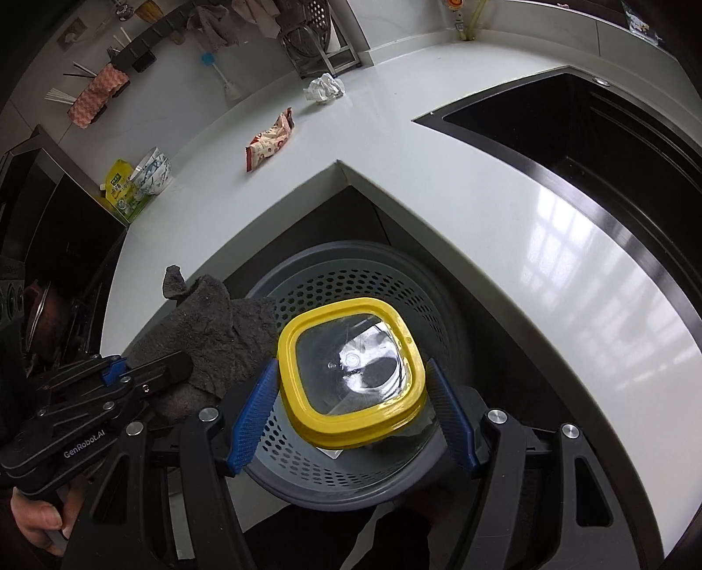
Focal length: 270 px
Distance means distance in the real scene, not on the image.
point (x=357, y=254) / point (x=273, y=147) distance:
19 cm.
point (x=273, y=147) camera depth:
31 cm.
foreground pick, point (x=170, y=347) vs point (x=177, y=180):
Point (x=170, y=347).
dist point (x=419, y=306) to point (x=170, y=347):
24 cm.
3D distance between point (x=340, y=167) and point (x=168, y=140):
65 cm.
shallower of point (x=340, y=167) and point (x=168, y=140):
Point (x=340, y=167).
